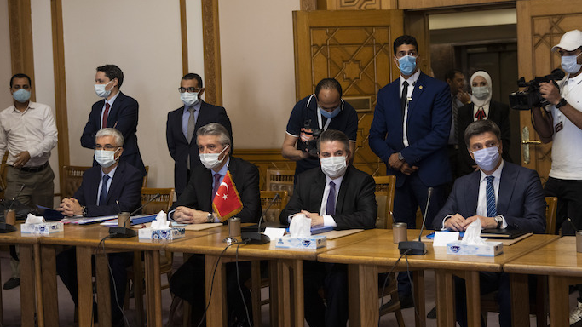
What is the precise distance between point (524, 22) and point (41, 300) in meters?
4.16

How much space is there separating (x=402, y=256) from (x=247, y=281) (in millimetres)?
1354

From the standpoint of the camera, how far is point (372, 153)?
630cm

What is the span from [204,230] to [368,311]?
44.5 inches

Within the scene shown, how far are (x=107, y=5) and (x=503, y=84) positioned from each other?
18.5 feet

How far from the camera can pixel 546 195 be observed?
4.36 meters

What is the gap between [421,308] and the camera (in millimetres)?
3532

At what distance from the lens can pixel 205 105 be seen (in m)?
5.52

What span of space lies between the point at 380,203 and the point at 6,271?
3962 millimetres

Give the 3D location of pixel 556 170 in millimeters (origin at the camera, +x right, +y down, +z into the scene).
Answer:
(1512, 41, 4252)

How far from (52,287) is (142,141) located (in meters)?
3.72

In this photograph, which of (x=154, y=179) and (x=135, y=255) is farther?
(x=154, y=179)

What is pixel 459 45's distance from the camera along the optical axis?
10597mm

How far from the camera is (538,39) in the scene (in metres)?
5.84

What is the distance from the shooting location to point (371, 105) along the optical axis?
628 centimetres

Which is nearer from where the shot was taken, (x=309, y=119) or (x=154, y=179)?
(x=309, y=119)

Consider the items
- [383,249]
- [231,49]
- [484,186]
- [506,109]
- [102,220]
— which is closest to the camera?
[383,249]

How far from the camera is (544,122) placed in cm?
425

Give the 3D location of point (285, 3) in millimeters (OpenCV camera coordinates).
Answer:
(-46, -1432, 6709)

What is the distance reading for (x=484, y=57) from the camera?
10.6 m

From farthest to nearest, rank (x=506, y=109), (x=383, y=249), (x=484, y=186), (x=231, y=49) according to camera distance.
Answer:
(x=231, y=49) → (x=506, y=109) → (x=484, y=186) → (x=383, y=249)

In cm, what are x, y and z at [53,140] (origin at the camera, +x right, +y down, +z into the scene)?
(-193, -19, 610)

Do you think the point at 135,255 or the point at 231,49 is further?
the point at 231,49
